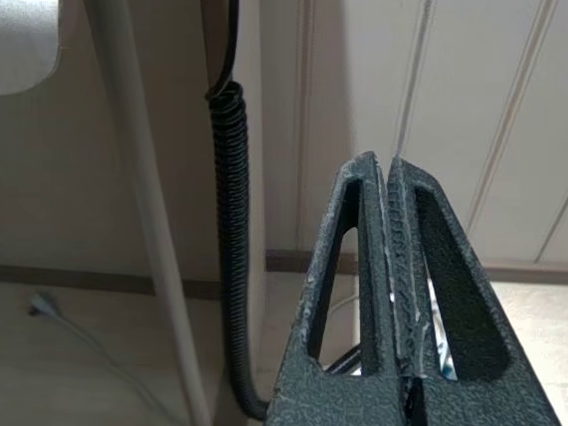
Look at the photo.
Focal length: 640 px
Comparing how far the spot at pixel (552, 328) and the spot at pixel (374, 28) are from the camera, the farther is the spot at pixel (552, 328).
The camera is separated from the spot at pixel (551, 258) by 1.045 m.
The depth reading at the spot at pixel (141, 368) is 0.995 m.
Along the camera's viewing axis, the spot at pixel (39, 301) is 1.049 m out.
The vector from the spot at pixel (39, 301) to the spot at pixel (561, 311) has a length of 0.846 m.
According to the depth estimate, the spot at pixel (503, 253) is 1.047 m from the camera.
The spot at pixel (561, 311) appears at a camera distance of 1.025 m.
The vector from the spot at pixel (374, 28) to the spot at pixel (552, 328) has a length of 0.586 m.
